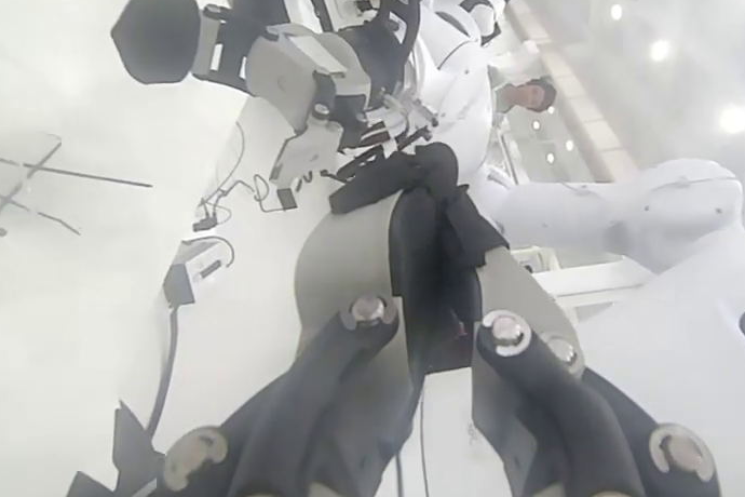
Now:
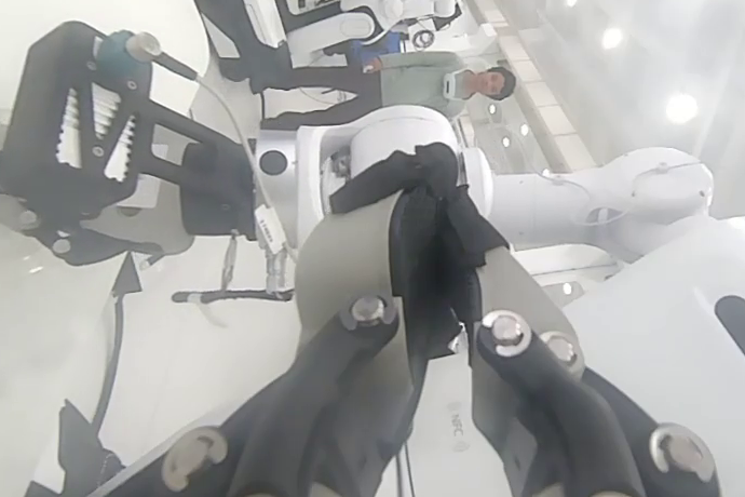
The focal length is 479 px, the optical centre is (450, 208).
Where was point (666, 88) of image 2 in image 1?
[720, 99]
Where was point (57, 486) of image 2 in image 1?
[111, 484]
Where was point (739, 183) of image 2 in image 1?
out of view
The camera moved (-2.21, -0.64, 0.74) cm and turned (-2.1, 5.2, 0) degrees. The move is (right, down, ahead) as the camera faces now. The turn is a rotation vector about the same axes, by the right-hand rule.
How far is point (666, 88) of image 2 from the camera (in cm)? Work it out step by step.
In image 1: (720, 99)
Lens distortion: small
With the camera's turn undone = (720, 99) rotated by (2.1, -5.2, 0) degrees = (667, 86)
Disparity in y = 86 - 88 = -2 px, too small to triangulate
Depth ≈ 503.8 cm
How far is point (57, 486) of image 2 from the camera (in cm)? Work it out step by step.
In image 1: (111, 484)
Lens distortion: small
With the camera's turn undone = (111, 484) rotated by (2.1, -5.2, 0) degrees = (49, 480)
Disparity in x = 49 - 57 = -8 px, too small to triangulate
Depth ≈ 67.9 cm
